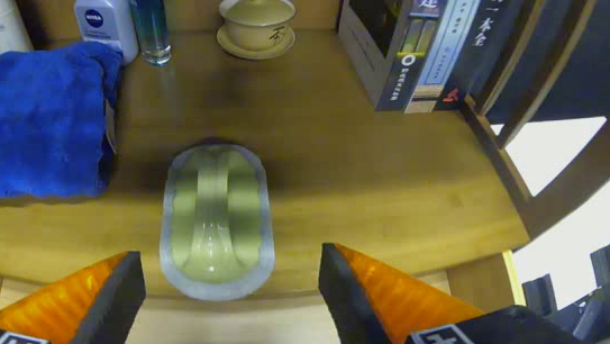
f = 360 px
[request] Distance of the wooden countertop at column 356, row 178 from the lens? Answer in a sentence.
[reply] It's roughly 29 cm from the lens.
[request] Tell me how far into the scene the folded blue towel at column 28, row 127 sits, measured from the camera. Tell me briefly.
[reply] Somewhere near 21 cm.
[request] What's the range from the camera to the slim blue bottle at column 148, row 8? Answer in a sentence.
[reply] The slim blue bottle at column 148, row 8 sits about 30 cm away.
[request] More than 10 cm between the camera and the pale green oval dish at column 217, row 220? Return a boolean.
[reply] true
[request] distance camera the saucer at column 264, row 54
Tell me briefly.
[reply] About 37 cm.
